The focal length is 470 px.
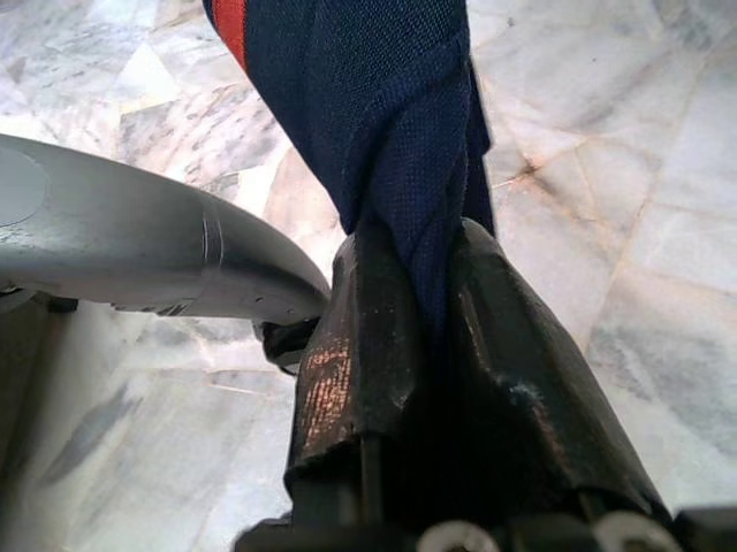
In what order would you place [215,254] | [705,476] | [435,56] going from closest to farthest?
[435,56] < [215,254] < [705,476]

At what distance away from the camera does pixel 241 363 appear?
84.4 cm

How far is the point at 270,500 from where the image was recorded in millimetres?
734

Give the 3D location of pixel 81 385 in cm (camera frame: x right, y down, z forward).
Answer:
(-57.7, 22.7, 90.9)

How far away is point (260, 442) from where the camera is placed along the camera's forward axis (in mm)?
774

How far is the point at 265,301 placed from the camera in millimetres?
366

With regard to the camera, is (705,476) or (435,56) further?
(705,476)

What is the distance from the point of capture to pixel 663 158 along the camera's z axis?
2.763ft

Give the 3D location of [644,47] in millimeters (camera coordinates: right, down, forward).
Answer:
(558, -460, 948)

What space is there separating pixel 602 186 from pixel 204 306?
77.0 cm

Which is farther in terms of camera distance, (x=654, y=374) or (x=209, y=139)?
(x=209, y=139)

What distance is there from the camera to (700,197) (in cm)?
80.0

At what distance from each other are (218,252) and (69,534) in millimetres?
799

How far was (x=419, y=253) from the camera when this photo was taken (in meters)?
0.07

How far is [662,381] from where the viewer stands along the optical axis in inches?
27.14

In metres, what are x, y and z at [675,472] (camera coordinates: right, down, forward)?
(0.415, 0.276, 0.635)

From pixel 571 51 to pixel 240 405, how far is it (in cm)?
98.3

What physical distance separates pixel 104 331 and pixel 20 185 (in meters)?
0.83

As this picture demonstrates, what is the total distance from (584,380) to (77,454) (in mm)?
1029

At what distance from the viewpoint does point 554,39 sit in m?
1.01

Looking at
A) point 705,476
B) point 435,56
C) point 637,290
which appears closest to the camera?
point 435,56

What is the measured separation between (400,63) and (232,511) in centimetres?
82.5

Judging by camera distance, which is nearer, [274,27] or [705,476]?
[274,27]
